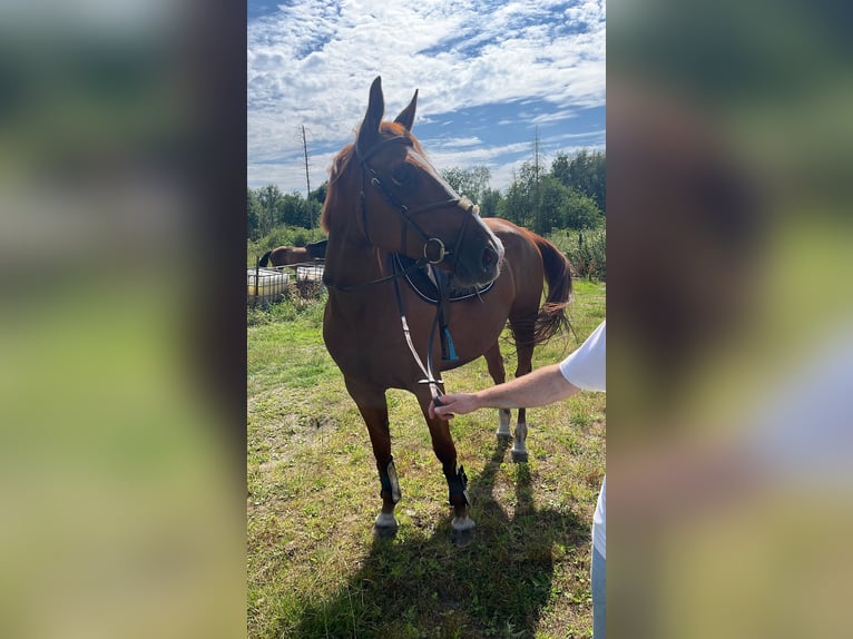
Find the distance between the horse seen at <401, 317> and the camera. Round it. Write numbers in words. Two hundred nineteen centimetres.
